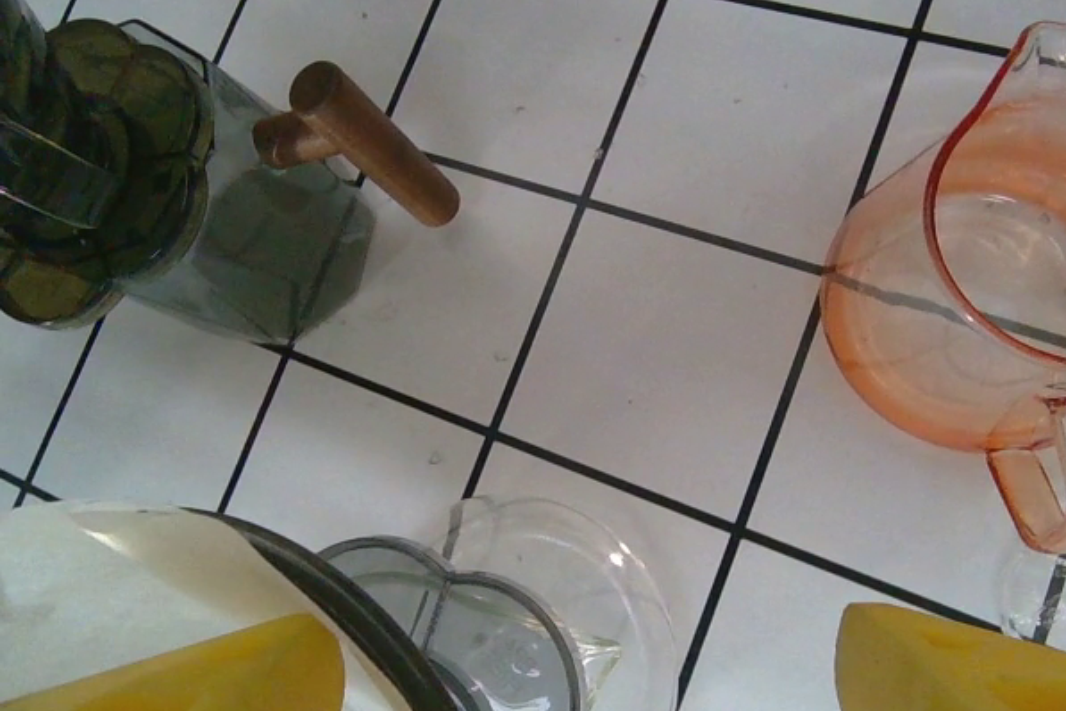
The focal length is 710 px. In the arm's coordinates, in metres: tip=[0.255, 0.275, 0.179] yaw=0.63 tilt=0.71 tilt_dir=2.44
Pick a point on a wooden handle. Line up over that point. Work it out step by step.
Wooden handle: pixel (327, 100)
Where the gripper would land: (679, 580)
Gap right in the image ~ -0.087 m
Gap up in the image ~ 0.142 m
Image right, in the arm's axes = (cos(yaw), sin(yaw)) = (cos(0.63), sin(0.63)) = (0.808, 0.589)
Image up, in the arm's axes = (-sin(yaw), cos(yaw)) = (-0.589, 0.808)
Move = gap right * image right + gap up * image up = -0.087 * (0.808, 0.589) + 0.142 * (-0.589, 0.808) = (-0.154, 0.063) m
New position = tip + move = (0.255, 0.275) + (-0.154, 0.063) = (0.101, 0.338) m
Length of the move = sqrt((-0.154)**2 + 0.063**2) = 0.166 m
Lined up before the move (within 0.02 m)? 0.166 >= 0.02, so no
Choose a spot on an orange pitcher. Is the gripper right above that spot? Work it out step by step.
Orange pitcher: pixel (982, 284)
Where the gripper would land: (679, 580)
Gap right in the image ~ 0.112 m
Gap up in the image ~ 0.100 m
Image right, in the arm's axes = (cos(yaw), sin(yaw)) = (cos(0.63), sin(0.63)) = (0.808, 0.589)
Image up, in the arm's axes = (-sin(yaw), cos(yaw)) = (-0.589, 0.808)
Move = gap right * image right + gap up * image up = 0.112 * (0.808, 0.589) + 0.100 * (-0.589, 0.808) = (0.032, 0.147) m
New position = tip + move = (0.255, 0.275) + (0.032, 0.147) = (0.287, 0.422) m
Length of the move = sqrt(0.032**2 + 0.147**2) = 0.150 m
Lined up (within 0.02 m)? 0.150 >= 0.02, so no
